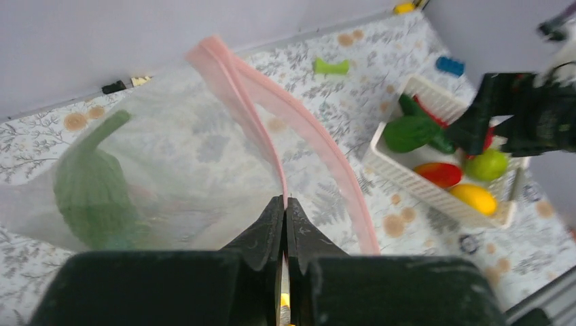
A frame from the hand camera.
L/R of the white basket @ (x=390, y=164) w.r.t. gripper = right
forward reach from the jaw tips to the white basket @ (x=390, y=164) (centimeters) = 26.8
